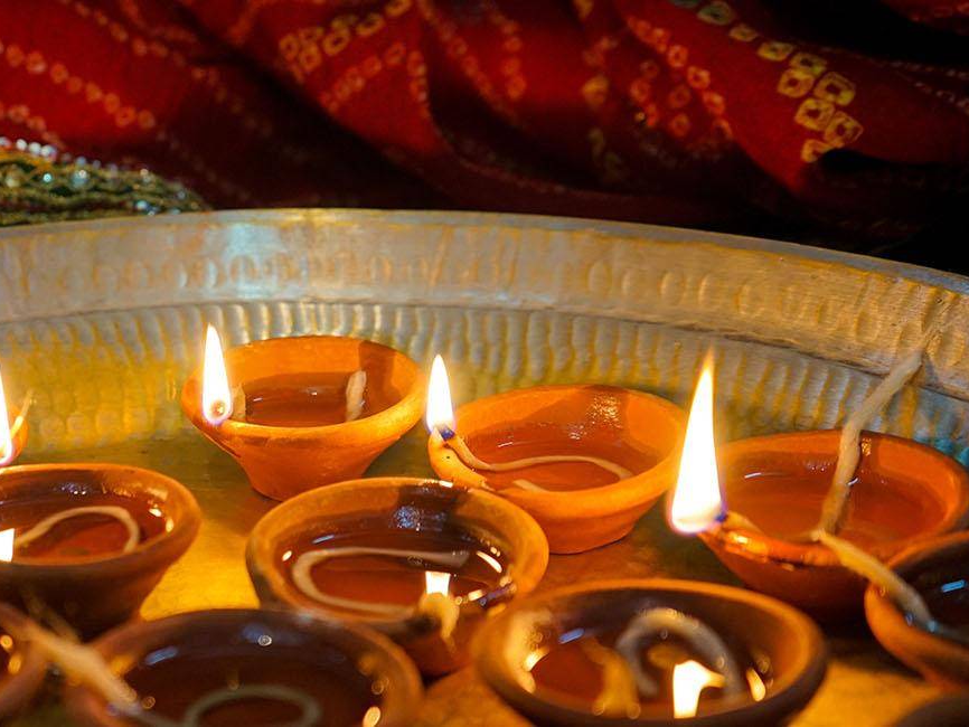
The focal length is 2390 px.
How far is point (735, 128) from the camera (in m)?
0.719
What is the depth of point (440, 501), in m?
0.524
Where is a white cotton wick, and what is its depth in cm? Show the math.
Pixel: (856, 435)
Endpoints: (820, 529), (928, 336)
Size in the image = sqrt((928 - 820)^2 + (529 - 336)^2) = 221 px
Physical size: about 5.0 cm
Depth = focal length * physical size / size in the image = 2390 * 5.0 / 221 = 54.1 cm
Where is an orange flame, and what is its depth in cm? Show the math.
Pixel: (698, 464)
Endpoints: (693, 534), (709, 355)
Size in the image = sqrt((709 - 693)^2 + (534 - 355)^2) = 180 px
Physical size: about 3.9 cm
Depth = focal length * physical size / size in the image = 2390 * 3.9 / 180 = 51.8 cm
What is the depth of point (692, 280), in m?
0.632
